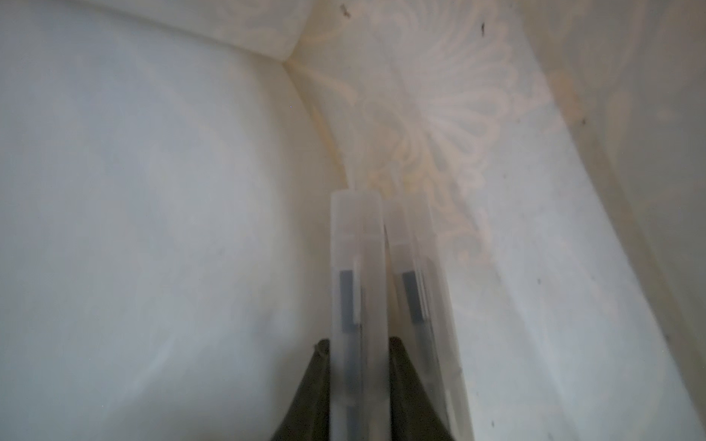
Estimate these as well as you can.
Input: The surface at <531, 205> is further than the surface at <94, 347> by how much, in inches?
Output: roughly 2.4 inches
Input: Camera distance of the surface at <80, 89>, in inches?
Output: roughly 2.8 inches
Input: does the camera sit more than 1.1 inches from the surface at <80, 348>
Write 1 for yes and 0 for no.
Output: 1
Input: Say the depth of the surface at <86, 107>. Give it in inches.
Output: roughly 2.9 inches
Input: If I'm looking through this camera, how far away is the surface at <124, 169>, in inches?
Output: roughly 3.0 inches
